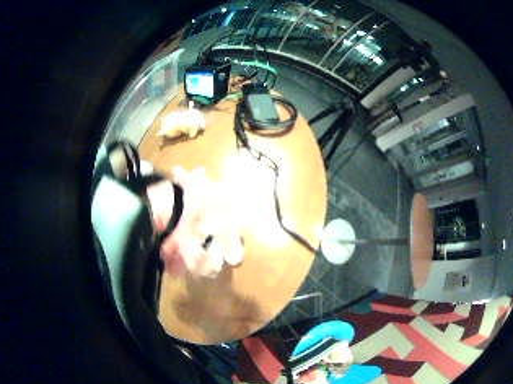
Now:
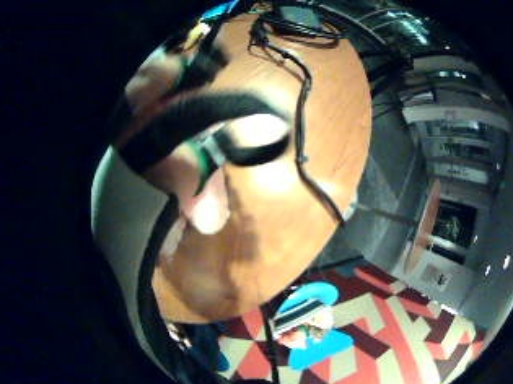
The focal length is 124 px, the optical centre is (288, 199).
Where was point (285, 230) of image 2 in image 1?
[277, 260]
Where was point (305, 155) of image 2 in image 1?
[281, 214]
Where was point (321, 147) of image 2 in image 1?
[292, 208]
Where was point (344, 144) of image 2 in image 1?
[307, 202]
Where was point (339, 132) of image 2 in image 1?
[303, 196]
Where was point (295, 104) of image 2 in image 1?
[274, 186]
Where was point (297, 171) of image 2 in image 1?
[279, 225]
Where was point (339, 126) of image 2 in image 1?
[302, 192]
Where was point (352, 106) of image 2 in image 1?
[311, 175]
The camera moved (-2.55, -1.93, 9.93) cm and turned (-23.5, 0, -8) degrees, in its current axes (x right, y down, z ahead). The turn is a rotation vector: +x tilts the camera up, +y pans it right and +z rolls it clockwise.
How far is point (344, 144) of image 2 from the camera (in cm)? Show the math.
Same point in image 1: (307, 202)
Lens distortion: too large to triangulate
Estimated depth ≈ 14.2 cm
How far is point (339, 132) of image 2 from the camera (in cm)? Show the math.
Same point in image 1: (303, 196)
Lens distortion: too large to triangulate
Estimated depth ≈ 13.7 cm
